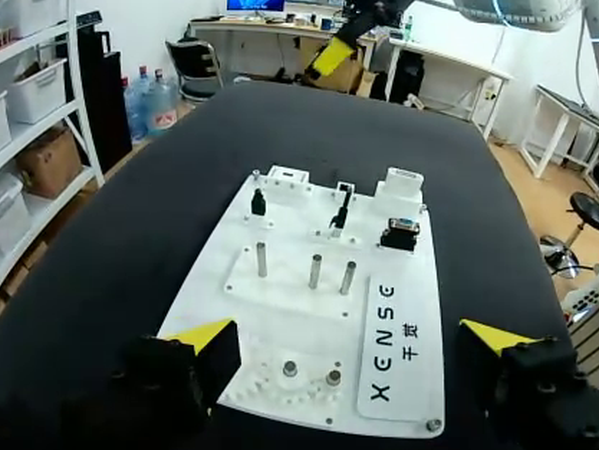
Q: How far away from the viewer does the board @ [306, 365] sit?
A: 22.8 cm
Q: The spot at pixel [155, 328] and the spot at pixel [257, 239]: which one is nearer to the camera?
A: the spot at pixel [155, 328]
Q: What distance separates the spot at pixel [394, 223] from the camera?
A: 31.0 cm
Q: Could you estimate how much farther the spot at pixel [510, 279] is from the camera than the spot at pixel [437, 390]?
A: 9.9 cm
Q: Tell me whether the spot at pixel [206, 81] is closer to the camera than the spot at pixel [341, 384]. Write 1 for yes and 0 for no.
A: 0
